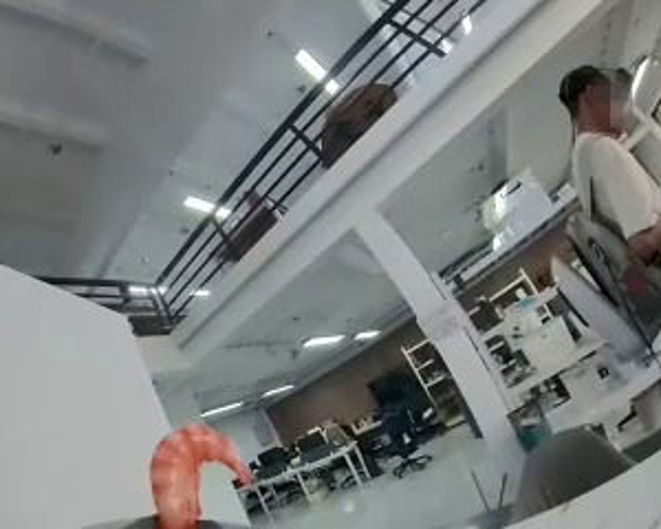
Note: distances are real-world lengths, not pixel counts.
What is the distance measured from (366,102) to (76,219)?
4358 millimetres

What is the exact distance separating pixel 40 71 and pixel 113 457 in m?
4.448

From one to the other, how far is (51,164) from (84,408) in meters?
4.415

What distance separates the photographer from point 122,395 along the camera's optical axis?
39.86 inches

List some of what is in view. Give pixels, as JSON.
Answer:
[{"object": "shrimp", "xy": [183, 486]}]

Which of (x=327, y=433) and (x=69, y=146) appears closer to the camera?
(x=69, y=146)

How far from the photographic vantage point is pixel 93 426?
80.9 centimetres

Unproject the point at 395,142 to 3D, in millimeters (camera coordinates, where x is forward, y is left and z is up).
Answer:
(2692, -507, 906)

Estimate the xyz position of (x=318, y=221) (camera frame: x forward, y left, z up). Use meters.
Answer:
(2.886, 0.093, 0.351)

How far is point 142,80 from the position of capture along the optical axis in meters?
3.740

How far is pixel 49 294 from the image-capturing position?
106.2 cm

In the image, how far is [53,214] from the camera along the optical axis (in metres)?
3.962

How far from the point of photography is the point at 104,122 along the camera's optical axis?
3758 mm

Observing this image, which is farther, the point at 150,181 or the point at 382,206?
the point at 150,181

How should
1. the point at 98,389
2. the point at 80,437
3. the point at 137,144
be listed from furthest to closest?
the point at 137,144 → the point at 98,389 → the point at 80,437

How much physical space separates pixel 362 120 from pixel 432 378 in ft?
17.060

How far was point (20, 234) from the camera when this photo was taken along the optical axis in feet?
12.149

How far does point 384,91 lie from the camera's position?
10.012ft
